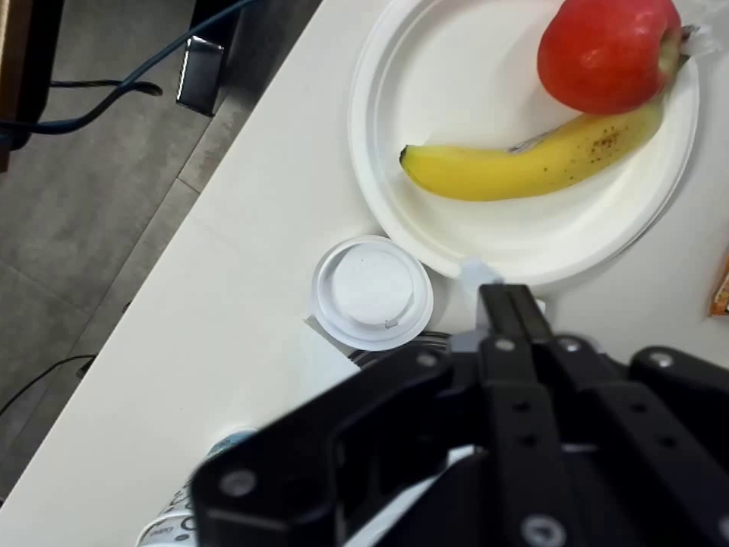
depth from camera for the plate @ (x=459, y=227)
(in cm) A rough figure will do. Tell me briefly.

Close to 40 cm.

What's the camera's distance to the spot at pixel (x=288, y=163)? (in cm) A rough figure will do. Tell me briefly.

Somewhere near 41 cm.

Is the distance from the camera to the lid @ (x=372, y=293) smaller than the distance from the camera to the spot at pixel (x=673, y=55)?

no

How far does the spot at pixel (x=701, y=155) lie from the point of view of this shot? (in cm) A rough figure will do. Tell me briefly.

It's about 37 cm away.

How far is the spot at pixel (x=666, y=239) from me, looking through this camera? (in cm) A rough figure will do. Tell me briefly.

Roughly 39 cm from the viewpoint.

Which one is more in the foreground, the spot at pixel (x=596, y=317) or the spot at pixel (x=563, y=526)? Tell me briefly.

Closer: the spot at pixel (x=563, y=526)

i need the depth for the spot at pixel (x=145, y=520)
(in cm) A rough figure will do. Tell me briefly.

It's about 55 cm away.

